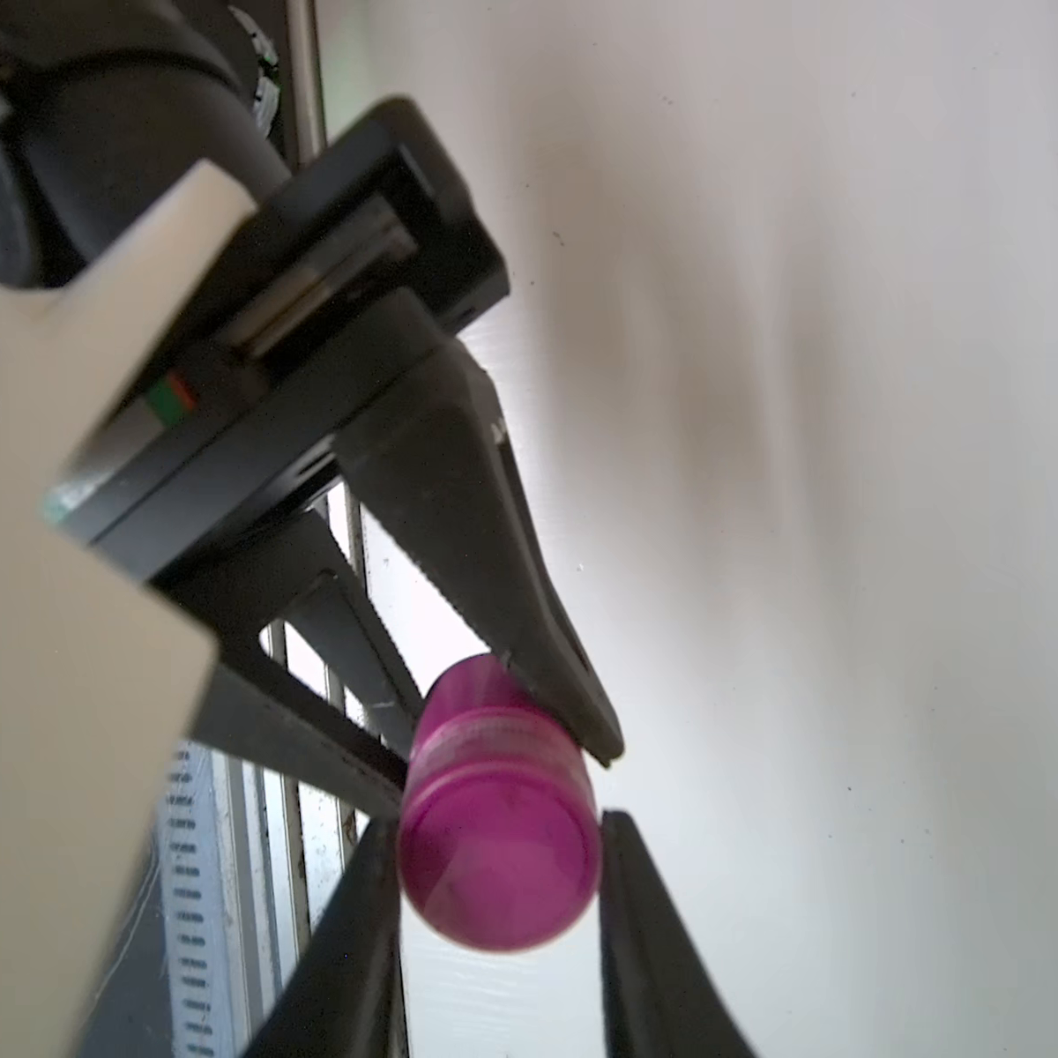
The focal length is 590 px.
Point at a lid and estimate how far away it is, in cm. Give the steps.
Location: (496, 867)
Edges: (402, 803), (596, 803)
Size in pixels = 596 - 402 = 194 px
Actual size ≈ 3.0 cm
Distance = focal length · actual size / size in pixels = 590 · 3.0 / 194 = 9.1 cm
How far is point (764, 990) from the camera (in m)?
0.228
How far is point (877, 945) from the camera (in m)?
0.217
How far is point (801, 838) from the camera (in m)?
0.223
